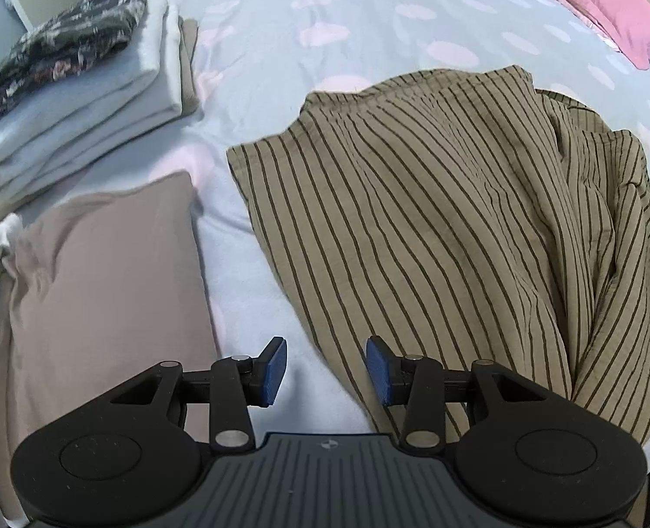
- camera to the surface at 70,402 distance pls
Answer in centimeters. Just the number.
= 18.2
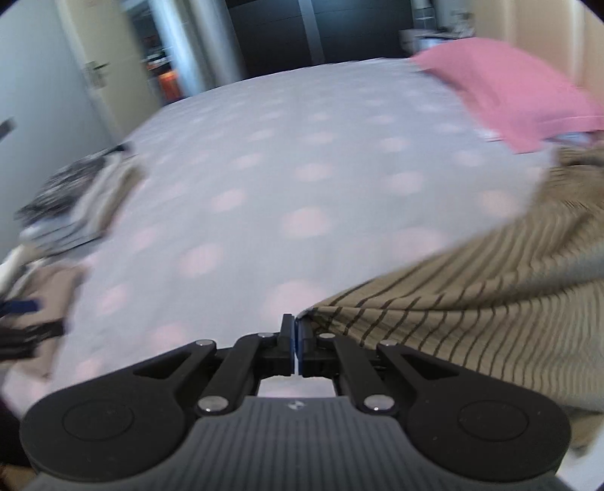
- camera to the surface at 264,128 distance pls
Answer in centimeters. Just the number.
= 79.0
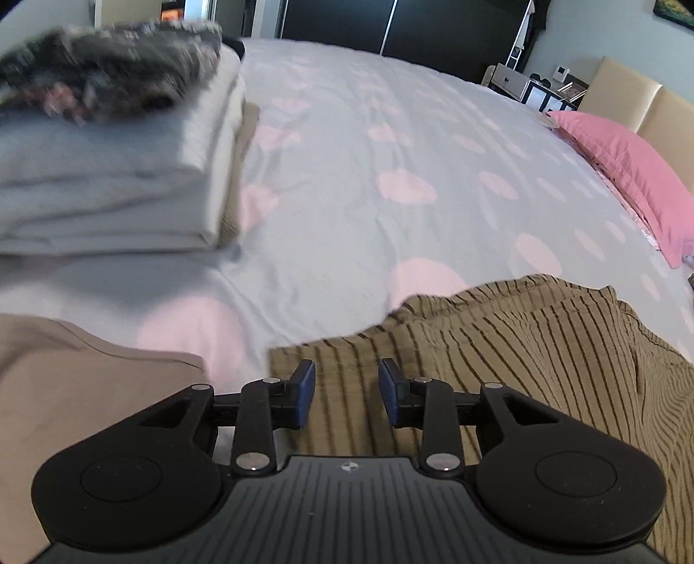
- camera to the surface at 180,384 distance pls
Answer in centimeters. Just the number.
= 14.4
